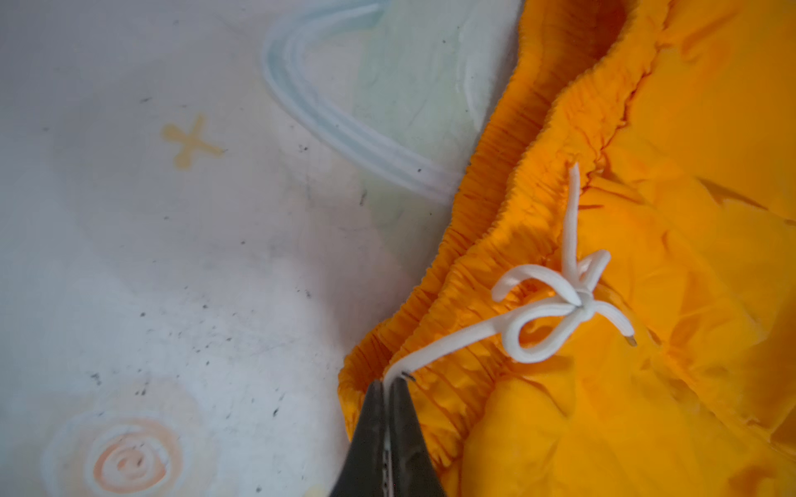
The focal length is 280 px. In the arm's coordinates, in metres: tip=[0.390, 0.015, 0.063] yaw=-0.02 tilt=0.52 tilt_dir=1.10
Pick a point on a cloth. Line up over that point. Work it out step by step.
Cloth: pixel (670, 416)
Spot straight below the gripper: (365, 354)
Gap right in the picture ~ 0.196 m
Gap up in the picture ~ -0.056 m
Picture right, in the arm's axes = (cos(yaw), sin(yaw)) = (cos(-0.02), sin(-0.02)) = (1.000, -0.020)
Picture up, in the arm's axes = (-sin(yaw), cos(yaw)) = (0.020, 1.000)
Move = gap right * picture right + gap up * picture up = 0.196 * (1.000, -0.020) + (-0.056) * (0.020, 1.000) = (0.195, -0.060) m
New position = tip + move = (0.390, 0.015) + (0.195, -0.060) = (0.585, -0.045) m
Distance to move = sqrt(0.195**2 + (-0.060)**2) = 0.204 m
Already lined up (within 0.02 m)? 0.204 >= 0.02, so no
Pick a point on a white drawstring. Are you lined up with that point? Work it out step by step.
White drawstring: pixel (573, 304)
Spot straight below the gripper: (365, 354)
Gap right in the picture ~ 0.076 m
Gap up in the picture ~ 0.027 m
Picture right, in the arm's axes = (cos(yaw), sin(yaw)) = (cos(-0.02), sin(-0.02)) = (1.000, -0.020)
Picture up, in the arm's axes = (-sin(yaw), cos(yaw)) = (0.020, 1.000)
Move = gap right * picture right + gap up * picture up = 0.076 * (1.000, -0.020) + 0.027 * (0.020, 1.000) = (0.077, 0.025) m
New position = tip + move = (0.390, 0.015) + (0.077, 0.025) = (0.467, 0.040) m
Distance to move = sqrt(0.077**2 + 0.025**2) = 0.081 m
Lined up (within 0.02 m)? 0.081 >= 0.02, so no
